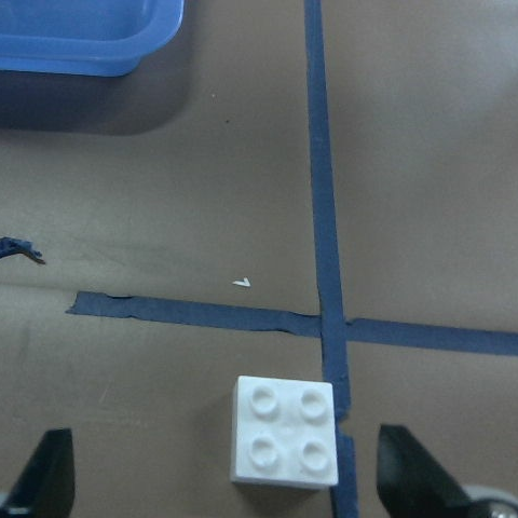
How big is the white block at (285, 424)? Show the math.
Real span: about 3.2 cm
Edges: (283, 485), (288, 380)
Span in pixels = sqrt((288 - 283)^2 + (485 - 380)^2) = 105 px
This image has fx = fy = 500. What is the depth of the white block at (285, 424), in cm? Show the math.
Depth = focal length * real span / span in pixels = 500 * 3.2 / 105 = 15.2 cm
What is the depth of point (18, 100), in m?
0.25
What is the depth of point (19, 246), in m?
0.21
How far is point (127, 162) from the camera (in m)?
0.24
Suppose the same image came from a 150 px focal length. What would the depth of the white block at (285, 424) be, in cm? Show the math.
Depth = focal length * real span / span in pixels = 150 * 3.2 / 105 = 4.6 cm
